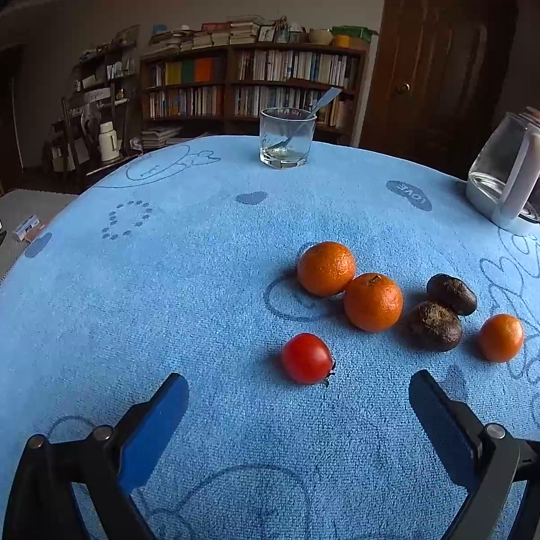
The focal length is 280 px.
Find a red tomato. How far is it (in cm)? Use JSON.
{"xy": [306, 358], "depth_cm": 13.7}
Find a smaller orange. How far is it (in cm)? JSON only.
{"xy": [500, 337], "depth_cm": 15.5}
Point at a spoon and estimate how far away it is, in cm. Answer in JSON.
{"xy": [327, 98], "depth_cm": 26.3}
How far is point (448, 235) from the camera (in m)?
0.274
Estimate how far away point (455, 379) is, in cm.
15.7
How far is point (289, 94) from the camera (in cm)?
135.5
